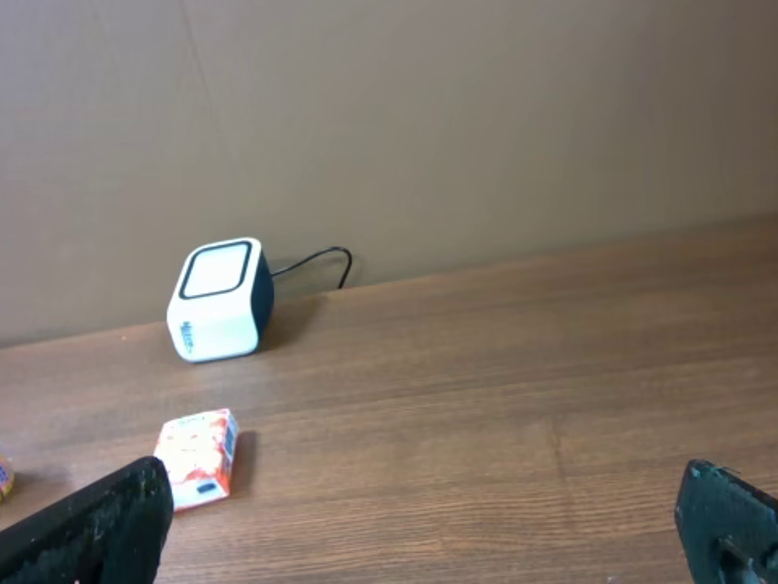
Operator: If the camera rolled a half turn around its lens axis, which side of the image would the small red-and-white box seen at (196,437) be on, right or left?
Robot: right
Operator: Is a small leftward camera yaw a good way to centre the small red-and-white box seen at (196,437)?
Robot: yes
